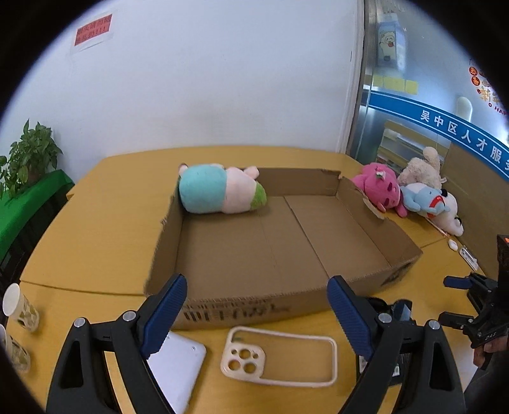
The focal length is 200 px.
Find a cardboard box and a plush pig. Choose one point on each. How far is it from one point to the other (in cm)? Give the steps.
Cardboard box: at (264, 265), depth ≈ 32.8 cm
Plush pig: at (207, 187), depth ≈ 35.9 cm
Offset in the image plane ≈ 17.3 cm
Depth offset = 35.9 − 32.8 = 3.1 cm
Total distance = √(offset in the image plane² + depth offset²) = √(17.3² + 3.1²) = 17.6 cm
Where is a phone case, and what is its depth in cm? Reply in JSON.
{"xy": [255, 355], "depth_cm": 20.3}
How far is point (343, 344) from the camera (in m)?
0.220
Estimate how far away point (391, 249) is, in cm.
35.0
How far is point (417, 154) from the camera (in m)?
0.633
